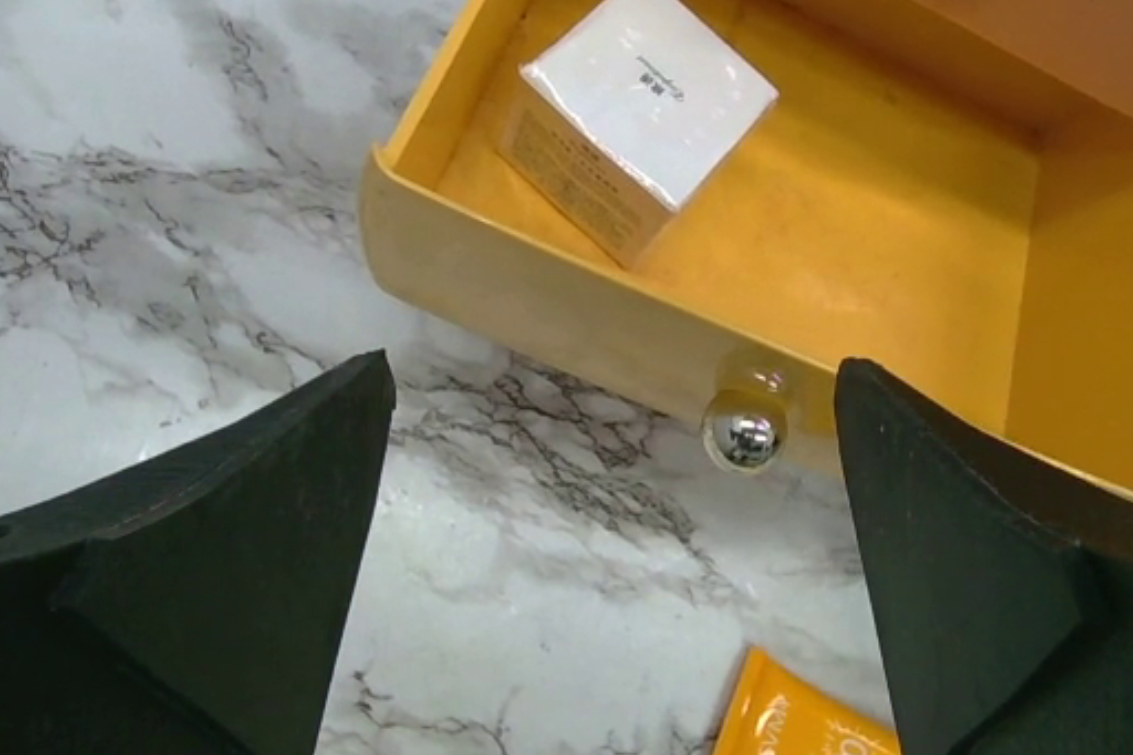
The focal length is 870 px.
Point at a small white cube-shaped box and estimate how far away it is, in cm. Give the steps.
Location: (640, 100)
Opposite edges: (549, 197), (705, 24)
Size in the image = √((705 - 549)² + (197 - 24)²) = 233 px
Real size ≈ 6.8 cm
Distance from the camera = focal length × real size / size in the image = 870 × 6.8 / 233 = 25.4 cm
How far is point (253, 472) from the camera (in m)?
0.096
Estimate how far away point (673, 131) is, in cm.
23.9
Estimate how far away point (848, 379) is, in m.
0.140
